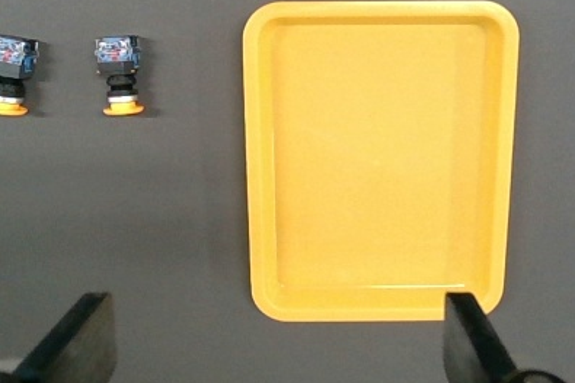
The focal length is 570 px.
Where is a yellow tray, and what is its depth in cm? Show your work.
Position in the image: (380, 104)
Edge pixels: (380, 3), (380, 319)
Apparent span = 319 - 3 = 316 px
Real span: about 33.1 cm
Depth = focal length * real span / apparent span = 570 * 33.1 / 316 = 59.7 cm
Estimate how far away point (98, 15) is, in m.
0.572
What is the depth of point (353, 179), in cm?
59.6
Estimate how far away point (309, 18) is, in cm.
54.8
